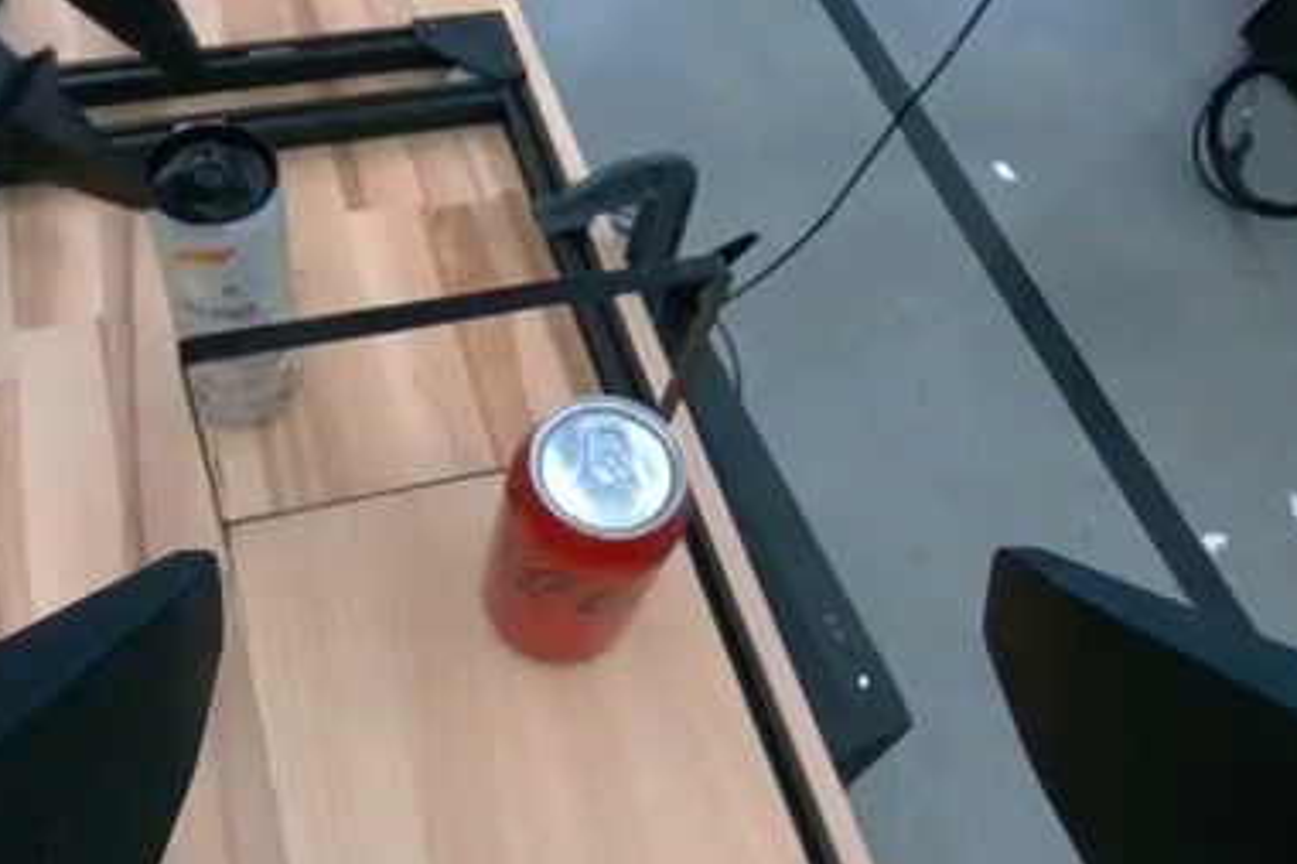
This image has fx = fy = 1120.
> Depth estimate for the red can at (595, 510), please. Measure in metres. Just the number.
0.374
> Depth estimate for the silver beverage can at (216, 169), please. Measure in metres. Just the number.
0.450
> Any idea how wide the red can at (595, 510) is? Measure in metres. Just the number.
0.061
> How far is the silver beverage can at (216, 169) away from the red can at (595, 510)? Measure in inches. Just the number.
8.3
